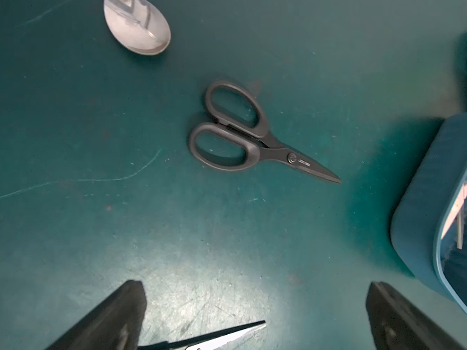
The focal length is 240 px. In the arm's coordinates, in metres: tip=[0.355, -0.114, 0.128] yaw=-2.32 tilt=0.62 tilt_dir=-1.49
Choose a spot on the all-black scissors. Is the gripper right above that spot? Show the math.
All-black scissors: pixel (273, 145)
Going straight down, the gripper lands at: (197, 223)
Error right in the image ≈ 0.071 m
Error up in the image ≈ 0.063 m
Image right, in the arm's axes = (cos(yaw), sin(yaw)) = (cos(-2.32), sin(-2.32)) = (-0.681, -0.732)
Image up, in the arm's axes = (-sin(yaw), cos(yaw)) = (0.732, -0.681)
Move = error right × image right + error up × image up = 0.071 × (-0.681, -0.732) + 0.063 × (0.732, -0.681) = (-0.002, -0.095) m
Goal = tip + move = (0.355, -0.114) + (-0.002, -0.095) = (0.353, -0.209) m
Distance to move = √((-0.002)² + (-0.095)²) = 0.095 m
Lined up (within 0.02 m)? 0.095 ≥ 0.02, so no
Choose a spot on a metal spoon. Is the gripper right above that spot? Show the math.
Metal spoon: pixel (139, 29)
Going straight down, the gripper lands at: (197, 223)
Error right in the image ≈ -0.042 m
Error up in the image ≈ 0.137 m
Image right, in the arm's axes = (cos(yaw), sin(yaw)) = (cos(-2.32), sin(-2.32)) = (-0.681, -0.732)
Image up, in the arm's axes = (-sin(yaw), cos(yaw)) = (0.732, -0.681)
Move = error right × image right + error up × image up = -0.042 × (-0.681, -0.732) + 0.137 × (0.732, -0.681) = (0.129, -0.063) m
Goal = tip + move = (0.355, -0.114) + (0.129, -0.063) = (0.484, -0.177) m
Distance to move = √(0.129² + (-0.063)²) = 0.144 m
Lined up (within 0.02 m)? 0.144 ≥ 0.02, so no
